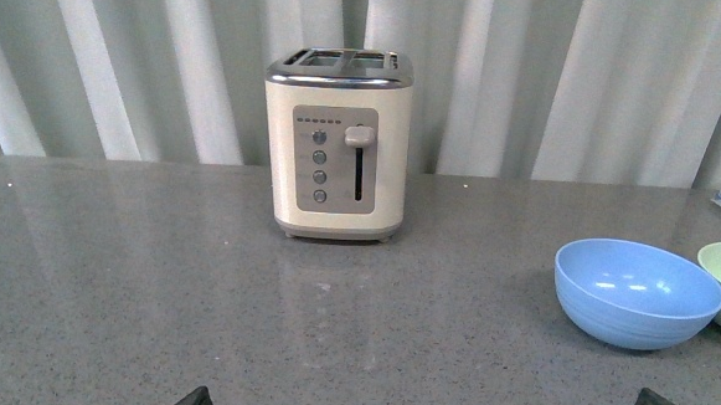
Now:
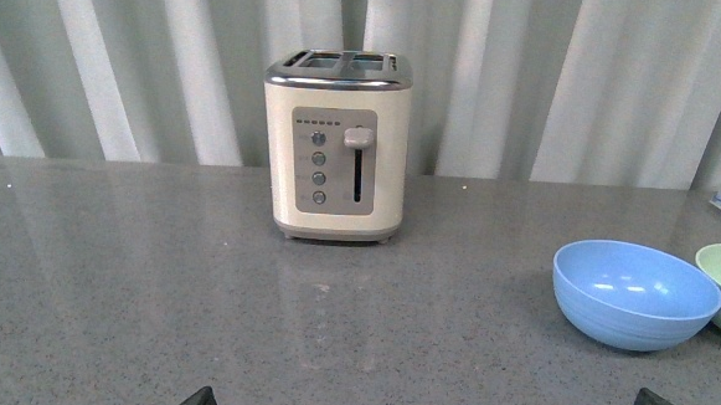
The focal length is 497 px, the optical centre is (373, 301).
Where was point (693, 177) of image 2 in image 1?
[694, 175]
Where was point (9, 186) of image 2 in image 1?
[9, 185]
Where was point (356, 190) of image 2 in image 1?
[357, 189]
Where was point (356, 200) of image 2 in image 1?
[357, 199]
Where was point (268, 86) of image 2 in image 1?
[269, 84]
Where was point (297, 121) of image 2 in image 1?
[298, 119]
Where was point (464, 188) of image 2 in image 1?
[465, 186]
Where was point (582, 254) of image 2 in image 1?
[584, 252]
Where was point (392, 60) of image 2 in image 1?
[393, 58]
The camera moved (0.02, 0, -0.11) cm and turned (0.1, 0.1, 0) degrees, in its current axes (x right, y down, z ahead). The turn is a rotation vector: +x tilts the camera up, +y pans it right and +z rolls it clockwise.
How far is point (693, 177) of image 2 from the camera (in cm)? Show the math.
Same point in image 1: (694, 175)
Lens distortion: small
With the camera's turn undone = (694, 175) rotated by (-0.1, -0.1, 0) degrees = (693, 176)
Shift in y = 176 - 177 = -1 px, too small to triangulate
Estimated depth ≈ 78.7 cm
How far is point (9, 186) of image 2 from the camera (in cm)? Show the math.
Same point in image 1: (9, 185)
Lens distortion: small
With the camera's turn undone = (9, 185) rotated by (-0.1, -0.1, 0) degrees = (8, 186)
Shift in x = 8 - 9 = -1 px, too small to triangulate
Estimated depth ≈ 70.8 cm
